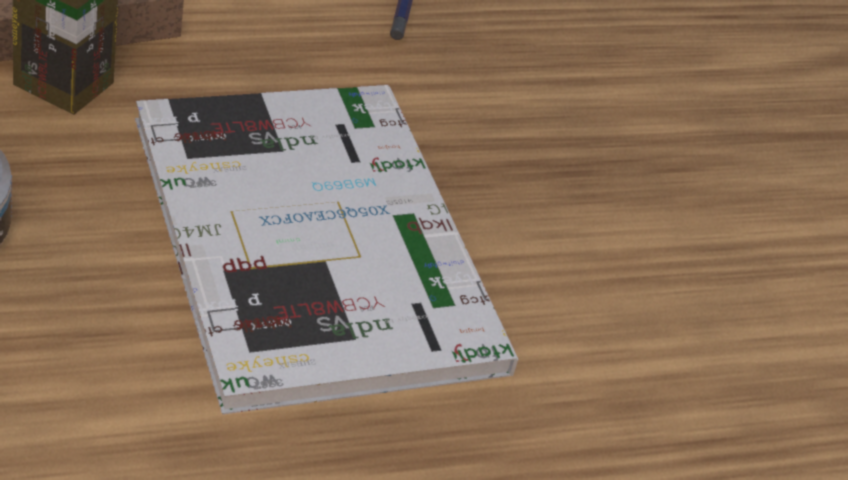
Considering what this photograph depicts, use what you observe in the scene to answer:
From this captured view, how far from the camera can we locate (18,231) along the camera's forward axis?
0.783 metres

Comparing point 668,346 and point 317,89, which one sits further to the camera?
point 317,89

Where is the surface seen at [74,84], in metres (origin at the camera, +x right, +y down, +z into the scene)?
(-0.185, -0.082, 0.839)

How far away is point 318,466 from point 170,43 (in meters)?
0.313

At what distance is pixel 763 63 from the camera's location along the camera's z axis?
1006 millimetres

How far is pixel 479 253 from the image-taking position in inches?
32.68

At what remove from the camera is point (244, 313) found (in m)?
0.751

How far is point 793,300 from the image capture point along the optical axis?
84.6 centimetres

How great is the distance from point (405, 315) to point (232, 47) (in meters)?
0.236

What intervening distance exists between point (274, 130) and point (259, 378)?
0.178 m

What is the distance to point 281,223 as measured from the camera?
2.629 feet

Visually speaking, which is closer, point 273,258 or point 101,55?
point 273,258

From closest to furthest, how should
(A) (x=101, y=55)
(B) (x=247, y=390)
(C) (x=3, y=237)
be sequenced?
(B) (x=247, y=390) → (C) (x=3, y=237) → (A) (x=101, y=55)

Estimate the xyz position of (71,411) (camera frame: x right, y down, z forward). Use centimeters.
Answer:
(-15.7, 7.7, 70.7)

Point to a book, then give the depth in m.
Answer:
(316, 248), 0.792 m

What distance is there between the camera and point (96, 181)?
2.687 feet

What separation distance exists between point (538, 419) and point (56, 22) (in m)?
0.321

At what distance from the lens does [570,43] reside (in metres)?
0.985
